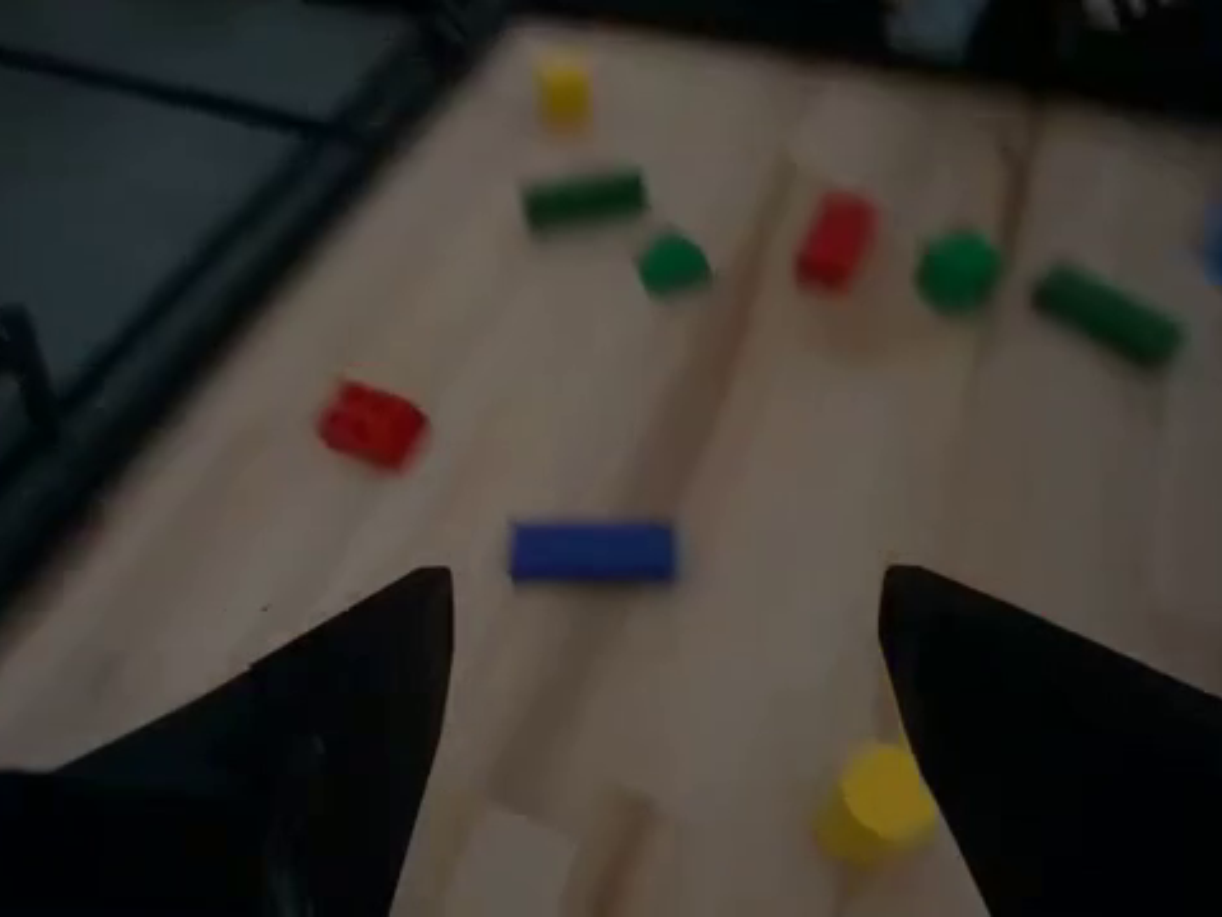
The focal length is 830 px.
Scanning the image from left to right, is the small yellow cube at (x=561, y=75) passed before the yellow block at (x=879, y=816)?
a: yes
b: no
a

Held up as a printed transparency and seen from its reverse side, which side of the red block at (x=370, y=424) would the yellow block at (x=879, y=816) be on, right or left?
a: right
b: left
b

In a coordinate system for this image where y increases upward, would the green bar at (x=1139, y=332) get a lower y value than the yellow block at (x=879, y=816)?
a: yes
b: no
b

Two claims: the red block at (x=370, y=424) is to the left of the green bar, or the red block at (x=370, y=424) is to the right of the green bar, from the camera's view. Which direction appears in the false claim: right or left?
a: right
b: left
a

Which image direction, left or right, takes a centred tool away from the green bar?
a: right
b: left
b

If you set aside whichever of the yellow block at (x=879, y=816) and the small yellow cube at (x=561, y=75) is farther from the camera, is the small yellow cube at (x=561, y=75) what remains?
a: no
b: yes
a

